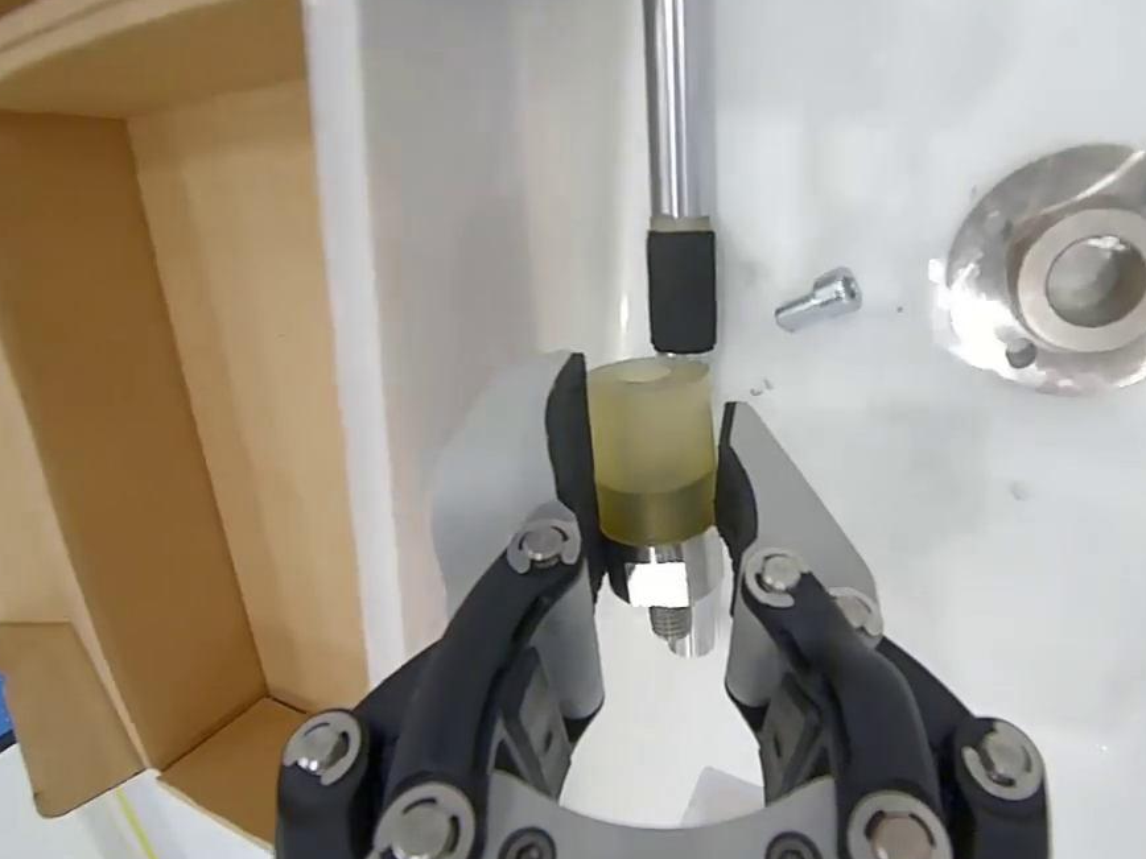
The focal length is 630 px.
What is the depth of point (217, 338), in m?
0.278
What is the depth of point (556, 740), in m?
0.095
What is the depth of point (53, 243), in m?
0.247
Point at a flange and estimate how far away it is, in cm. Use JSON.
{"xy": [1084, 271], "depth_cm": 14.5}
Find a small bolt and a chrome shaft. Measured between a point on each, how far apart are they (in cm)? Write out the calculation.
Small bolt: pixel (819, 298), depth ≈ 17.2 cm
Chrome shaft: pixel (666, 40), depth ≈ 15.8 cm
Offset across the image ≈ 7.6 cm
Depth offset = 17.2 − 15.8 = 1.4 cm
Distance = √(offset across the image² + depth offset²) = √(7.6² + 1.4²) = 7.7 cm
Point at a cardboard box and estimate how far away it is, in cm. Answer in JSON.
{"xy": [71, 305], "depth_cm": 25.6}
